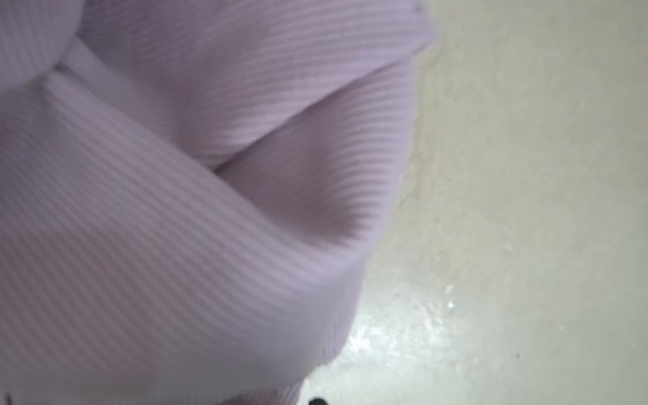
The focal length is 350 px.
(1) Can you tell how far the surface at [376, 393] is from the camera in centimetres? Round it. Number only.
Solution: 13
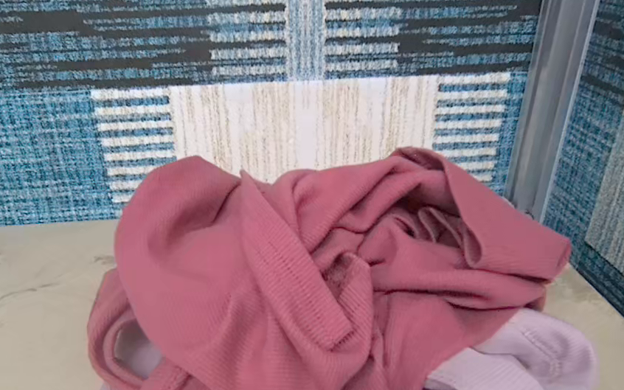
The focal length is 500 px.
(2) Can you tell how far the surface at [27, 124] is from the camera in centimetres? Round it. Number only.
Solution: 46
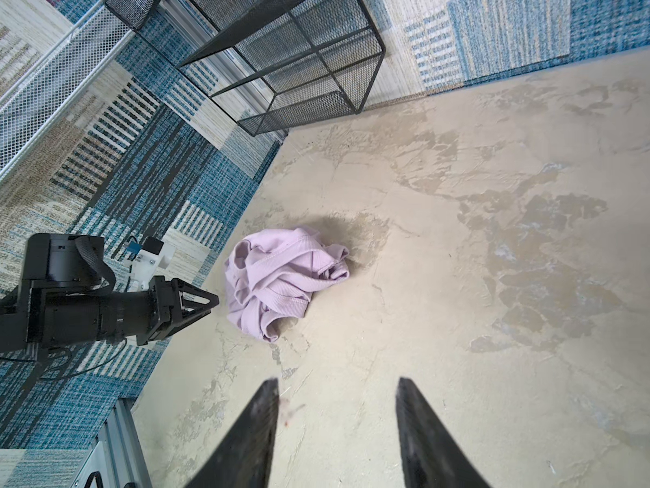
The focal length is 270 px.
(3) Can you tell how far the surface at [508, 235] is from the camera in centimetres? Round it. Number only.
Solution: 28
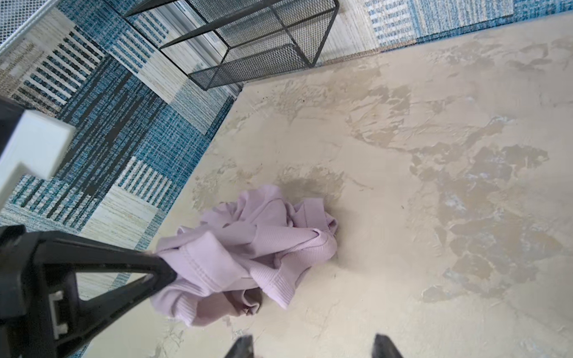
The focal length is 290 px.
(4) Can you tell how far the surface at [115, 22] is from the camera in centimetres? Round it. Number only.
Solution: 64
